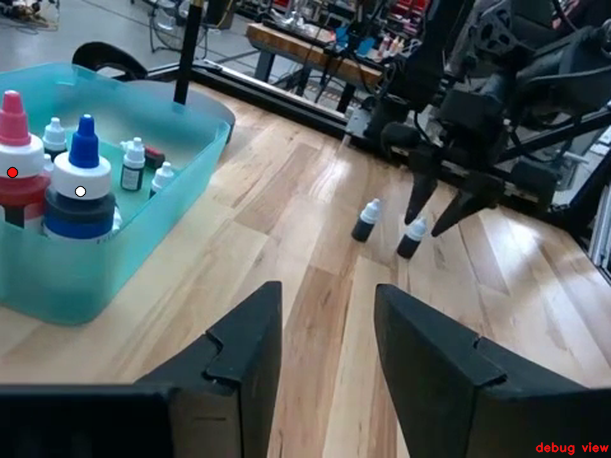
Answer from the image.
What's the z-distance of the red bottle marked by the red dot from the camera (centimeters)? Approximately 21.3 centimetres
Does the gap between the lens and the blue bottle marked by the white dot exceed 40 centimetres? No
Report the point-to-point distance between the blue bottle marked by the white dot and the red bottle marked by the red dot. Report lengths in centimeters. Approximately 4.0 centimetres
